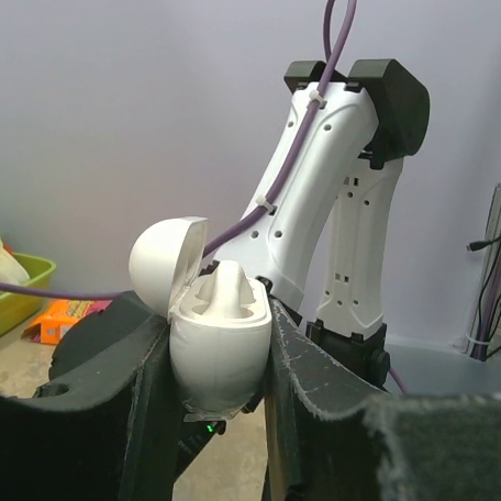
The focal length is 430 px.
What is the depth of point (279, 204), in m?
0.324
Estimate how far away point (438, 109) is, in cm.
69.9
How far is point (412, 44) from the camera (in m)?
0.683
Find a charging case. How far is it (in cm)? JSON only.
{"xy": [218, 311], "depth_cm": 10.1}
